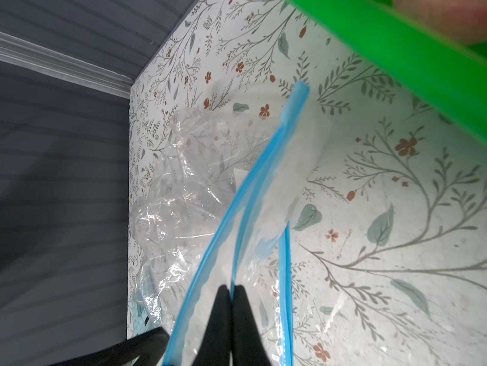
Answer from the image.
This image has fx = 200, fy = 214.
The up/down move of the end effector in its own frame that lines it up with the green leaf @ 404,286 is 4.3cm down.
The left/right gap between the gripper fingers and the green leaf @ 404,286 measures 12.3cm right.
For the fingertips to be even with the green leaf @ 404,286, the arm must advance 3.9cm.
